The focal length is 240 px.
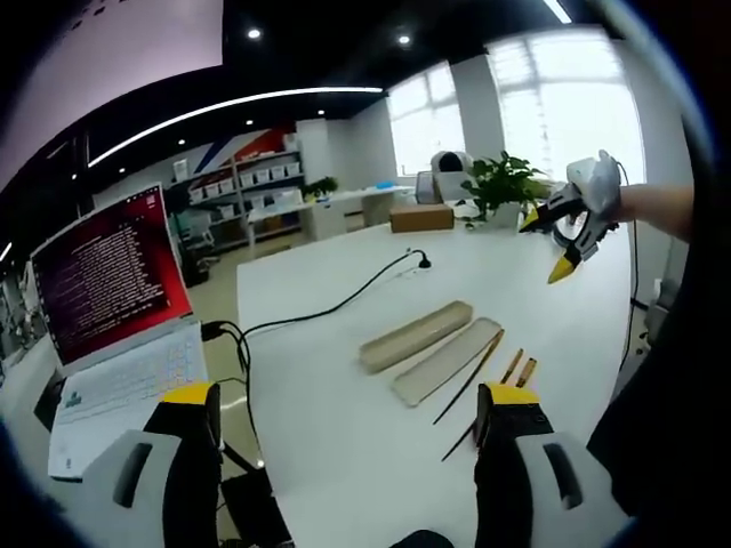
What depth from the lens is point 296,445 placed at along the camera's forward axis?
24.9cm

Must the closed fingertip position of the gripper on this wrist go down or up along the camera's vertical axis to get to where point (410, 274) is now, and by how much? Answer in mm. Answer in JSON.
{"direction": "up", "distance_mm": 54}

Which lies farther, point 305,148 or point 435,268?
point 305,148

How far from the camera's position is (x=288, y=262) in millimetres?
921

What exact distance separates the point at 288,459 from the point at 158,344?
26.2 cm

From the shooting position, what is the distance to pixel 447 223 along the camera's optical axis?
103.2 centimetres

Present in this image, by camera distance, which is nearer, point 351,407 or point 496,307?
point 351,407

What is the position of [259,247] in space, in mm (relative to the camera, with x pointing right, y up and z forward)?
(-1850, 541, 4273)

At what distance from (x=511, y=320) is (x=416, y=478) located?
0.35 m

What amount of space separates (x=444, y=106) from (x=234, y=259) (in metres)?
4.53

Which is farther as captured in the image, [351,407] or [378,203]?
[378,203]

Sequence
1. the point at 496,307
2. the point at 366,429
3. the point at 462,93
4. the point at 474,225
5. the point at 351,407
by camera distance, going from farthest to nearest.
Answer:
the point at 462,93
the point at 474,225
the point at 496,307
the point at 351,407
the point at 366,429

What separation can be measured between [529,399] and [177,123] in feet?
19.47

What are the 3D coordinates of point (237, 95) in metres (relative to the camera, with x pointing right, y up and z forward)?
(-2.155, 3.218, 2.987)

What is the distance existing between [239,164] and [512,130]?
5.29 m

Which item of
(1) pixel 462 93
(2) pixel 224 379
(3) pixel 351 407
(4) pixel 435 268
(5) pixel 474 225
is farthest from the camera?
(1) pixel 462 93

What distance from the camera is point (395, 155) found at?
422.8 cm

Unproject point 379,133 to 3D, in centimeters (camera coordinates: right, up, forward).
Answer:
(45.9, 299.6, 441.6)

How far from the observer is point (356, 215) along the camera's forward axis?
5.43 meters

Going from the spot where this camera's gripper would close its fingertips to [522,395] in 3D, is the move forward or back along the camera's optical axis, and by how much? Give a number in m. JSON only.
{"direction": "back", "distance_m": 0.043}

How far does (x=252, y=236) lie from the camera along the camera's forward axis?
326.2 centimetres

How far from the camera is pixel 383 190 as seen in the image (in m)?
3.39

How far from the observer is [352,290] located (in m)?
0.63

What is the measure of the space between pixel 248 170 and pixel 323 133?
199.9 cm

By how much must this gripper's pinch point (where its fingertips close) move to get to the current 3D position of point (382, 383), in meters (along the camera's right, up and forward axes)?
(0.039, -0.112, 0.215)

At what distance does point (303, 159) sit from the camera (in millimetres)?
5067

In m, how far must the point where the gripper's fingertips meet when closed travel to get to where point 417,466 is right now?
0.20
